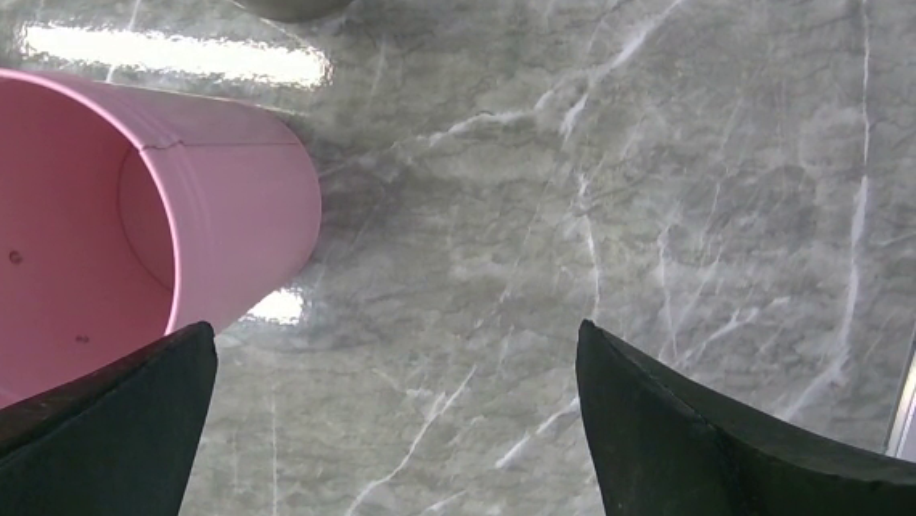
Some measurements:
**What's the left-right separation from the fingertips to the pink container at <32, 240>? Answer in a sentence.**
The off-center distance of the pink container at <32, 240> from the gripper centerline is 0.15 m left.

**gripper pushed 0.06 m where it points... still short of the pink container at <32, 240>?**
yes

